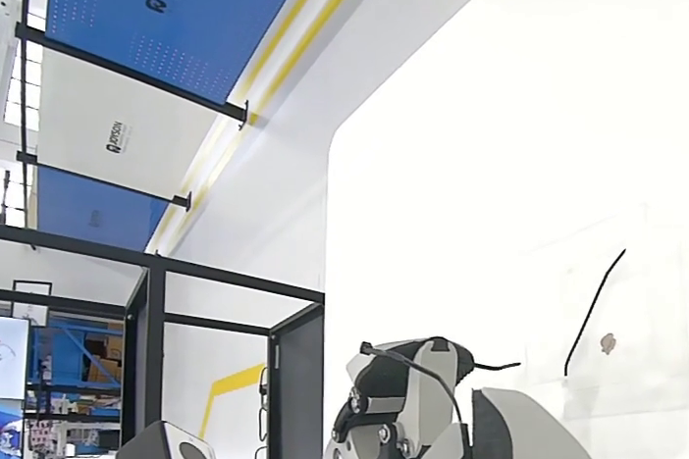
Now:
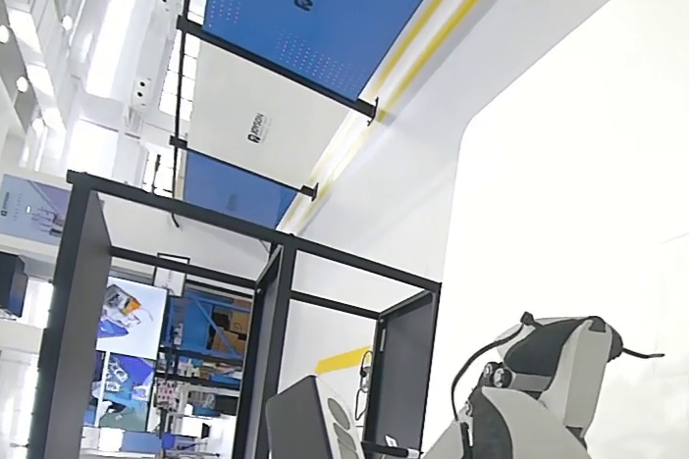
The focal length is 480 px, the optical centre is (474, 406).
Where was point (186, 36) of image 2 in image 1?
[28, 43]
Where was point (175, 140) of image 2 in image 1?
[23, 156]
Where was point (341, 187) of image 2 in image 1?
[216, 196]
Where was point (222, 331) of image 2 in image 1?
[98, 359]
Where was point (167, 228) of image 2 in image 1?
[22, 252]
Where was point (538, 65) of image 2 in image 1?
[400, 75]
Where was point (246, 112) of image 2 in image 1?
[103, 120]
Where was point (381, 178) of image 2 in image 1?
[263, 184]
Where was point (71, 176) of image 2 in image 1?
out of view
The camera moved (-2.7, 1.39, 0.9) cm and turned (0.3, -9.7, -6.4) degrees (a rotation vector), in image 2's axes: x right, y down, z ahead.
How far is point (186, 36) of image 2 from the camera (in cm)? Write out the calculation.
Match in image 1: (28, 43)
Lens distortion: too large to triangulate
Estimated depth ≈ 278.3 cm
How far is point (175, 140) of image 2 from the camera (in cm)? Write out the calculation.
Match in image 1: (23, 156)
Lens distortion: too large to triangulate
Estimated depth ≈ 354.8 cm
